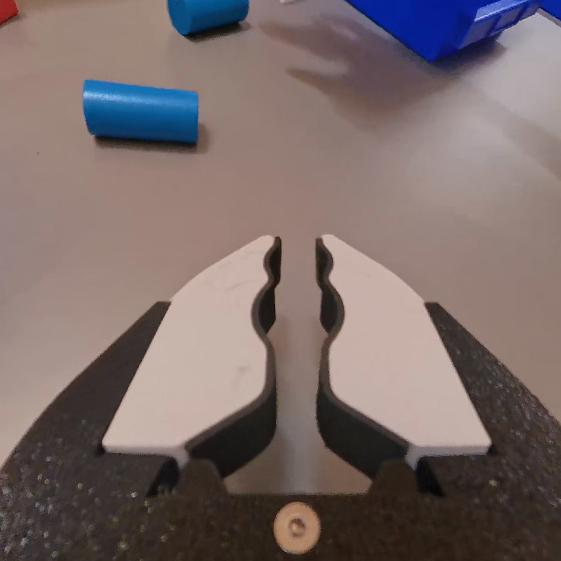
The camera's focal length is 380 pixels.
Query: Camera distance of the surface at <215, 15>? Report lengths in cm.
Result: The camera is 29.6 cm from the surface at <215, 15>.
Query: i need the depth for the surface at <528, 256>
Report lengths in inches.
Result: I'd say 10.1 in.
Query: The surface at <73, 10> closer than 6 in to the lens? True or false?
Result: false
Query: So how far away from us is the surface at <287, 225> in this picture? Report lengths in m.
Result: The surface at <287, 225> sits about 0.227 m away.
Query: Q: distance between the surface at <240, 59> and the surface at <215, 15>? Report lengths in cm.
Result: 3.7 cm
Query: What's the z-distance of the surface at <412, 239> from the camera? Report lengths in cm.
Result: That's 24.2 cm.
